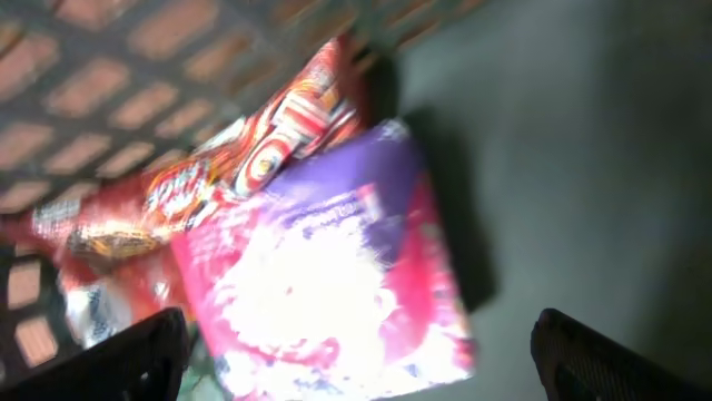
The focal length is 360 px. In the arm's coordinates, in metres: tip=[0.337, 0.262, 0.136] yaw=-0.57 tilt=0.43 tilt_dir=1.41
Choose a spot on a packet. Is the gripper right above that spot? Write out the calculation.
Packet: pixel (319, 282)
Spot straight below the gripper: (391, 248)
Gap right in the picture ≈ -0.027 m
Gap up in the picture ≈ -0.006 m
Picture right, in the arm's axes = (cos(yaw), sin(yaw)) = (cos(-0.57), sin(-0.57)) = (0.842, -0.540)
Picture up, in the arm's axes = (-sin(yaw), cos(yaw)) = (0.540, 0.842)
Move = gap right · picture right + gap up · picture up = -0.027 · (0.842, -0.540) + (-0.006) · (0.540, 0.842) = (-0.026, 0.010) m
Goal = tip + move = (0.337, 0.262) + (-0.026, 0.010) = (0.311, 0.272) m
Distance to move = √((-0.026)² + 0.010²) = 0.028 m
Lined up (within 0.02 m)? 0.028 ≥ 0.02, so no
